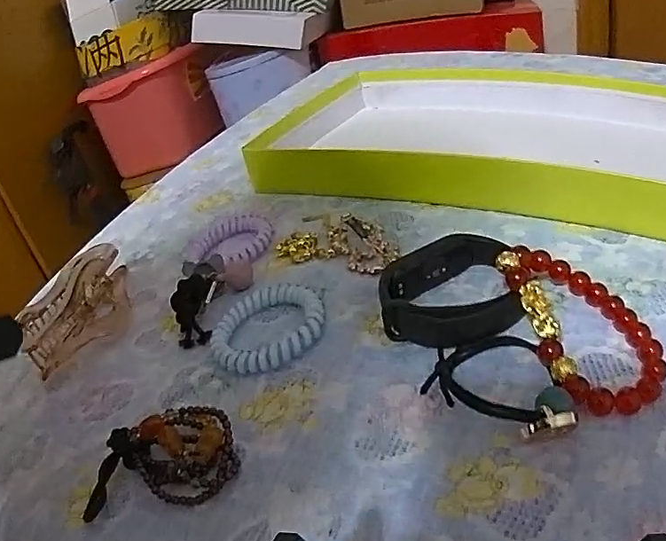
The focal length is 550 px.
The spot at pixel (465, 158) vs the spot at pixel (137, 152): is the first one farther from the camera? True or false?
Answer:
False
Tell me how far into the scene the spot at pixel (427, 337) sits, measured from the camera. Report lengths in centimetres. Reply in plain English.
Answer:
Looks like 20.7 cm.
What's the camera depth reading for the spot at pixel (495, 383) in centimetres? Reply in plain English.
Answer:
Somewhere near 18.7 cm.
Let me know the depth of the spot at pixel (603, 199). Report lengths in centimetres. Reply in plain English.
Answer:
Close to 23.7 cm.
